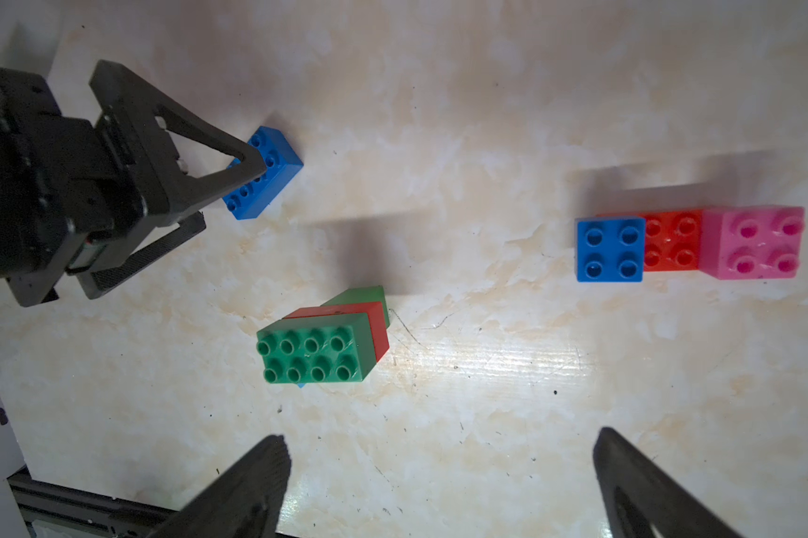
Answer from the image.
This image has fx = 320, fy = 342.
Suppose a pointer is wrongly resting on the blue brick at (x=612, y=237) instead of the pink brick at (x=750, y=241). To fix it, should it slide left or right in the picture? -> Right
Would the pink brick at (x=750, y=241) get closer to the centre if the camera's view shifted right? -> Yes
